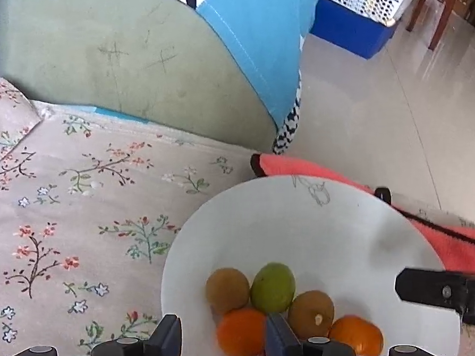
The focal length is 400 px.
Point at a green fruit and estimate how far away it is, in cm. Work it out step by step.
Pixel: (273, 289)
Edges: (253, 281), (294, 295)
Size in pixels = sqrt((294 - 253)**2 + (295 - 281)**2) = 43 px
Physical size ~ 2.6 cm
Depth = focal length * physical size / size in pixels = 400 * 2.6 / 43 = 24.2 cm
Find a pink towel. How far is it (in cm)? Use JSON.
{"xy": [474, 251], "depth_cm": 27.7}
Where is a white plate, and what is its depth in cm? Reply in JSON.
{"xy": [344, 243], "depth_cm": 29.2}
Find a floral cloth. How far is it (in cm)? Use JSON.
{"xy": [25, 224], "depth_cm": 26.7}
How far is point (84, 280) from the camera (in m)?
0.247
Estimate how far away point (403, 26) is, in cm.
226.8
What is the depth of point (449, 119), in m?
1.373
